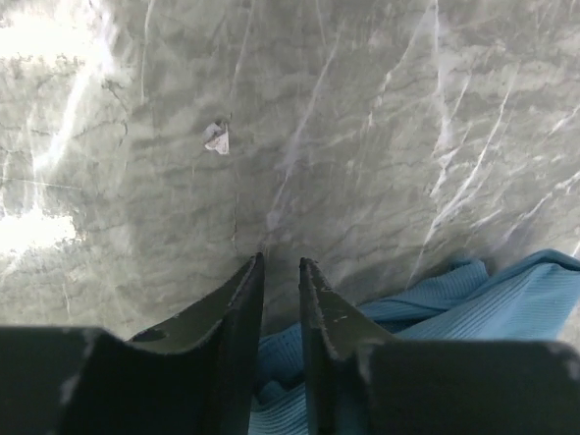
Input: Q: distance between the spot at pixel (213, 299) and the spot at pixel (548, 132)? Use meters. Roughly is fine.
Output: 0.17 m
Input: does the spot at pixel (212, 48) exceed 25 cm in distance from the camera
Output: no
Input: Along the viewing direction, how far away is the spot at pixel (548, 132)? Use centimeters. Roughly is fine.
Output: 18 cm
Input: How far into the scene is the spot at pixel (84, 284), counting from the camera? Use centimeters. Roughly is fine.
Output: 13 cm
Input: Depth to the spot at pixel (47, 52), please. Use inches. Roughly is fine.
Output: 4 in
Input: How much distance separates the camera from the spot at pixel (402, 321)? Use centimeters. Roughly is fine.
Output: 18 cm
